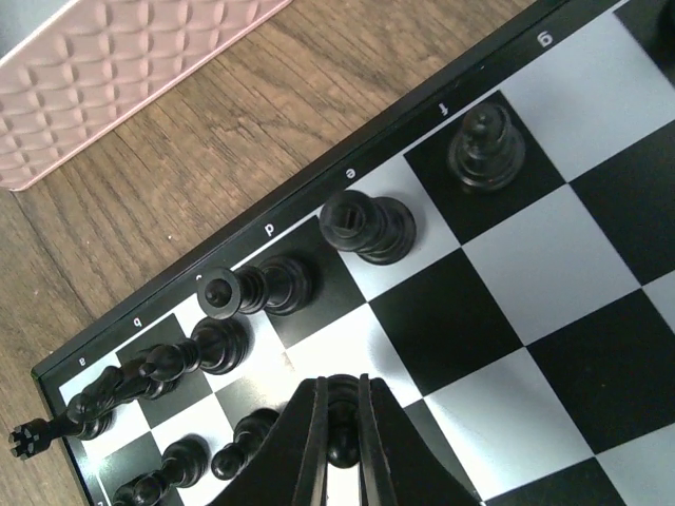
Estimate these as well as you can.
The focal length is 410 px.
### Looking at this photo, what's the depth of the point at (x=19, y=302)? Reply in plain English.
The distance from the camera to the point at (x=19, y=302) is 19.3 centimeters.

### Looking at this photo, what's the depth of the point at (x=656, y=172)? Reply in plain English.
The distance from the camera to the point at (x=656, y=172) is 10.1 centimeters.

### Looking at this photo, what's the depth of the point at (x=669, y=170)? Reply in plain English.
The distance from the camera to the point at (x=669, y=170) is 10.0 centimeters.

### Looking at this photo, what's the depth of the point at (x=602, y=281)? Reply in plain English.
The distance from the camera to the point at (x=602, y=281) is 10.4 centimeters.

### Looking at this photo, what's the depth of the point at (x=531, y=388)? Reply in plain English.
The distance from the camera to the point at (x=531, y=388) is 10.9 centimeters.

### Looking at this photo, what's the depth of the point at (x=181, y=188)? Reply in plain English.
The distance from the camera to the point at (x=181, y=188) is 16.5 centimeters.

